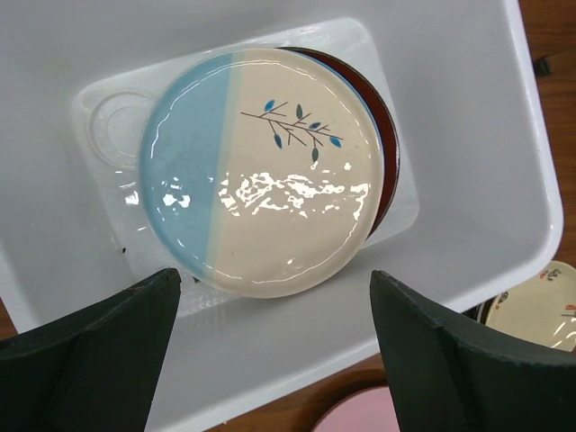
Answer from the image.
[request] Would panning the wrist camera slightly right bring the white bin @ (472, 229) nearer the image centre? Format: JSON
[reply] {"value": "yes"}
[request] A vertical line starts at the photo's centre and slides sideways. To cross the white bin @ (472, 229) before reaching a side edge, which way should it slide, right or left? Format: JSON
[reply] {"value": "right"}
